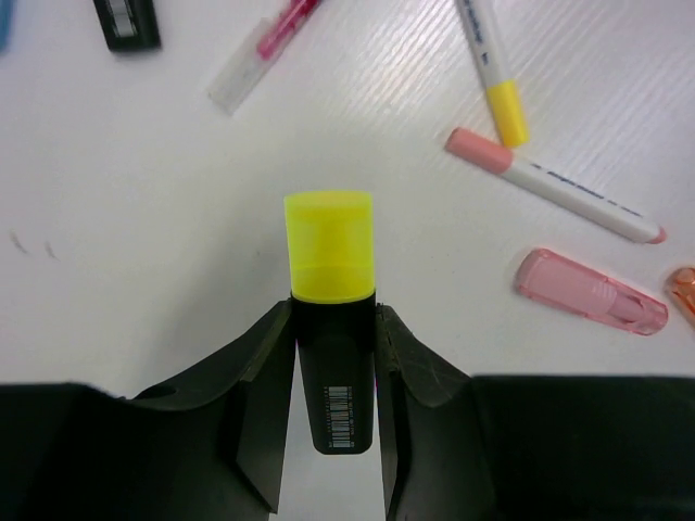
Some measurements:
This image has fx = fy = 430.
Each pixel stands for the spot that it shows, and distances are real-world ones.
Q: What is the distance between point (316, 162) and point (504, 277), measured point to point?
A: 4.6 inches
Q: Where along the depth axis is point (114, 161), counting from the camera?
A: 8.4 inches
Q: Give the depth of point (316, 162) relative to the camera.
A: 8.4 inches
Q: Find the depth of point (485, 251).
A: 8.9 inches
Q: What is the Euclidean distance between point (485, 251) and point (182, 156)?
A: 6.4 inches
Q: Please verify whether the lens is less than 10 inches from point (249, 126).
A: yes
